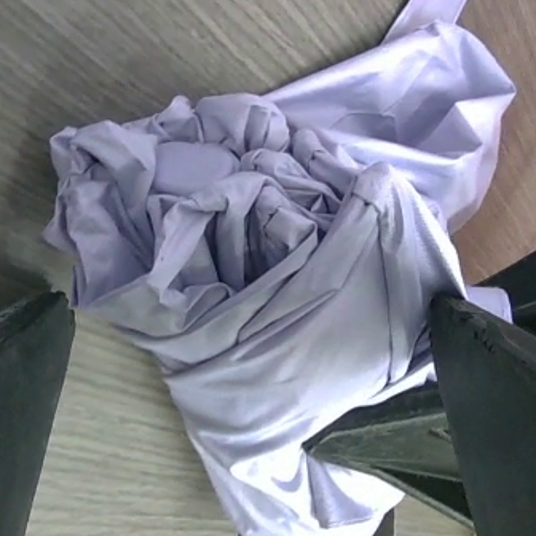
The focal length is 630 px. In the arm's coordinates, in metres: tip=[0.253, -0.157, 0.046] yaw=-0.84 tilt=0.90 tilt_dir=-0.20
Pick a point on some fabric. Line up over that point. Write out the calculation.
Fabric: pixel (259, 240)
Going straight down, the gripper lands at: (249, 312)
Gap right in the picture ≈ 0.000 m
Gap up in the picture ≈ 0.019 m
Picture right, in the arm's axes = (cos(yaw), sin(yaw)) = (cos(-0.84), sin(-0.84)) = (0.667, -0.745)
Picture up, in the arm's axes = (-sin(yaw), cos(yaw)) = (0.745, 0.667)
Move = gap right · picture right + gap up · picture up = 0.000 · (0.667, -0.745) + 0.019 · (0.745, 0.667) = (0.014, 0.013) m
Goal = tip + move = (0.253, -0.157) + (0.014, 0.013) = (0.267, -0.144) m
Distance to move = √(0.014² + 0.013²) = 0.019 m
Lined up before the move (within 0.02 m)? 0.019 < 0.02, so yes
